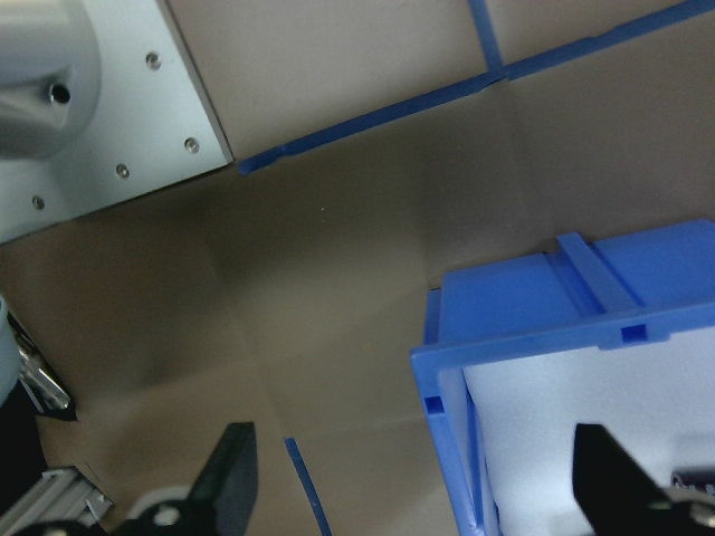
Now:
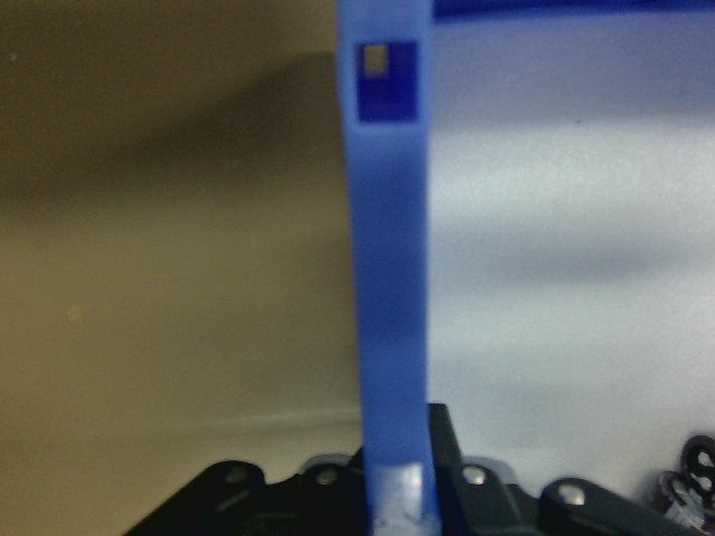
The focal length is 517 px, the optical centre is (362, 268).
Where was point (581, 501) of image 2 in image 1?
on the gripper
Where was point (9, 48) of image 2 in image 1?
[325, 188]
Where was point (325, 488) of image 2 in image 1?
on the gripper
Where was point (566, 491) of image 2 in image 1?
on the gripper
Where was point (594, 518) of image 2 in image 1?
on the gripper
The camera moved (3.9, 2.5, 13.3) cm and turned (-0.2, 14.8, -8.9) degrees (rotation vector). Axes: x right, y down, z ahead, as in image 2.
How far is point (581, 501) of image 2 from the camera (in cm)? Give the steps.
In image 1: it moves with the camera, so can't triangulate
Depth by eye: about 10.2 cm
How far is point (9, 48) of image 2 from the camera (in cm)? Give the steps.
In image 1: (325, 188)
Lens distortion: small
Without the rotation = (325, 188) rotated by (0.2, -14.8, 8.9) degrees = (200, 166)
Disparity in x = 200 - 9 = 191 px
Pixels from centre = 200 - 362 = -162 px
Depth = (focal length * move right - pixels from centre * move ahead) / disparity = (517 * 3.9 - (-162) * 13.3) / 191 = (2016.3 - (-2154.6)) / 191 = 4170.9 / 191 = 21.8 cm
